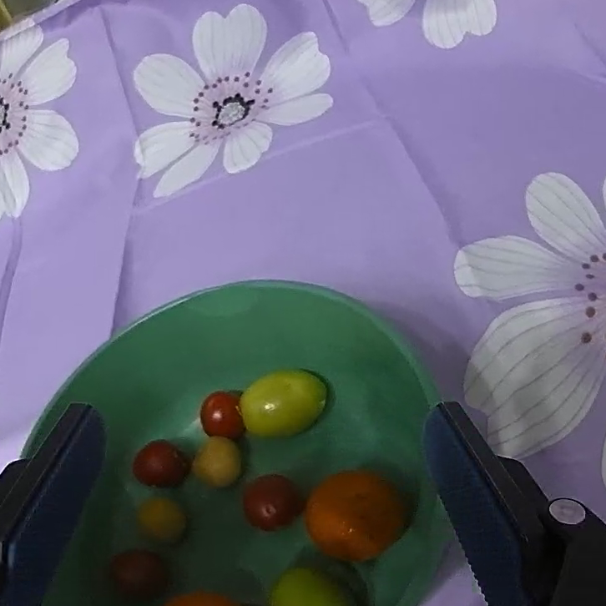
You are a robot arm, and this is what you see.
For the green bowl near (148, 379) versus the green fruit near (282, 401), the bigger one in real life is the green bowl.
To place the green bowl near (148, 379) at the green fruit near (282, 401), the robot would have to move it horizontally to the right in the image.
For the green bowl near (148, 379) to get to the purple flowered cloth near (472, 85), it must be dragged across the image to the right.
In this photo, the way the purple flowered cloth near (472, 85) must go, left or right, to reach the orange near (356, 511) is left.
